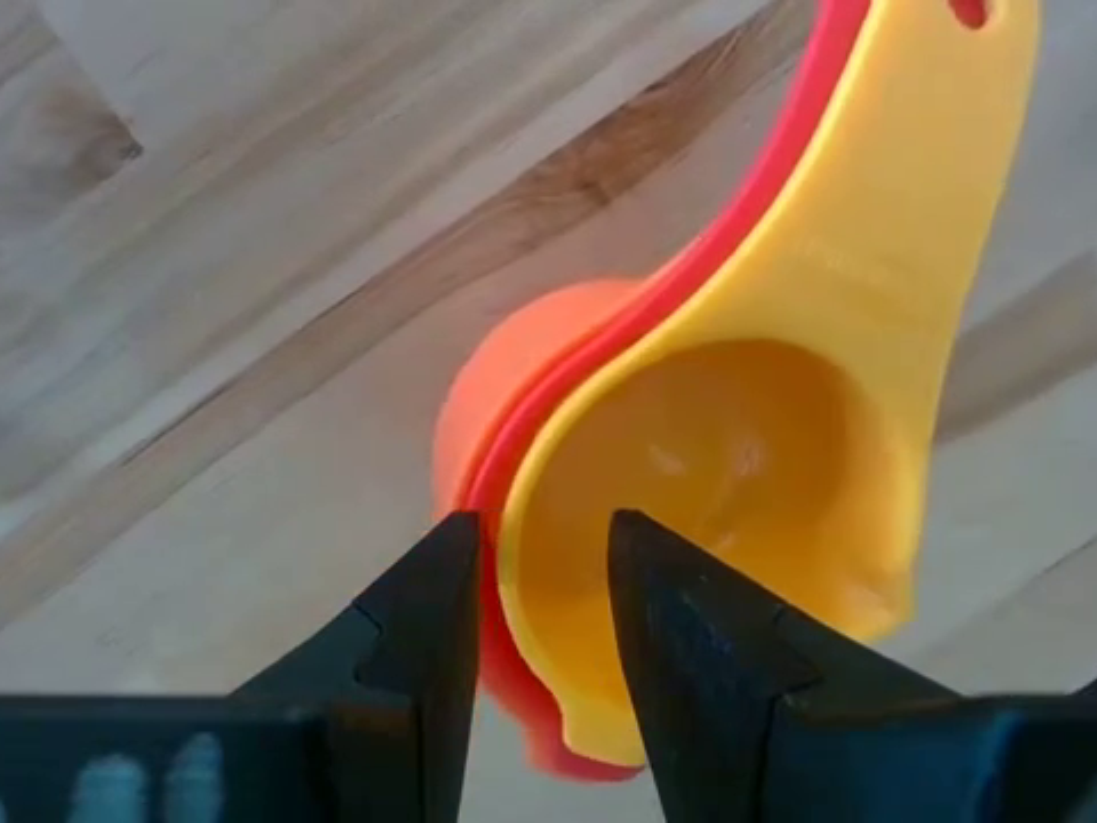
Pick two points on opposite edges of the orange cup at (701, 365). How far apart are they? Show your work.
Physical size ≈ 8.1 cm
Edge pixels: (506, 320), (934, 419)
Apparent size = √((934 − 506)² + (419 − 320)²) = 439 px
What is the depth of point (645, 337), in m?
0.11
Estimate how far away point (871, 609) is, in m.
0.13
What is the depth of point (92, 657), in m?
0.17
